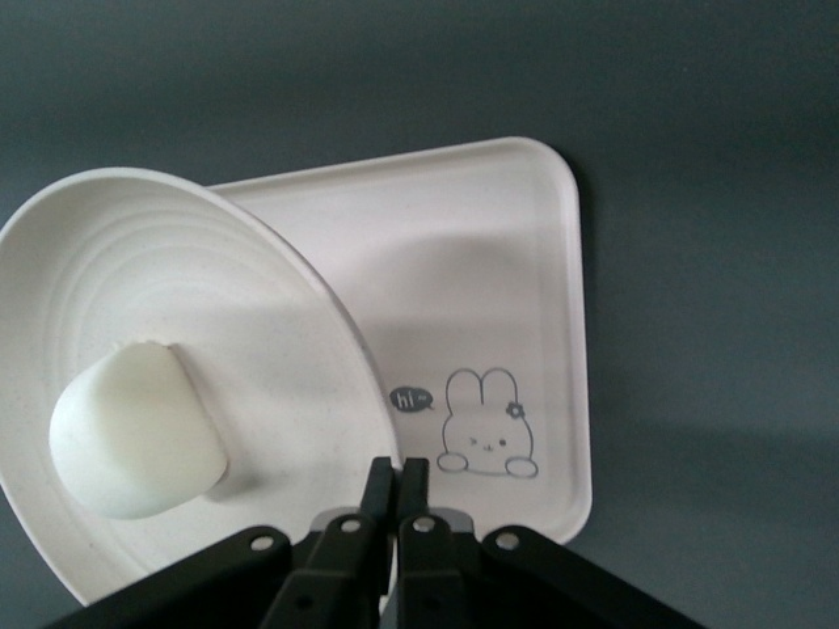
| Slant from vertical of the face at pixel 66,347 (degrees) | 64 |
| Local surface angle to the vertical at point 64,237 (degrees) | 39 |
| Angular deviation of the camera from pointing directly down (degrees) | 22 |
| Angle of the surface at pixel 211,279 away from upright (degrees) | 72 |
